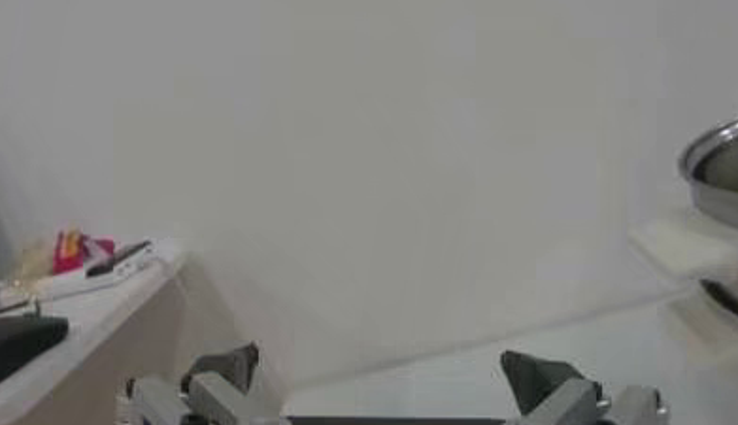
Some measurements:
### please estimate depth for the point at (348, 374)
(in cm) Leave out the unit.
73.6

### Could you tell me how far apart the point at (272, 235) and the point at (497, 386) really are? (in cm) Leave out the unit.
29.1

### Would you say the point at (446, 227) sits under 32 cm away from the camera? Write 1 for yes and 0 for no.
0

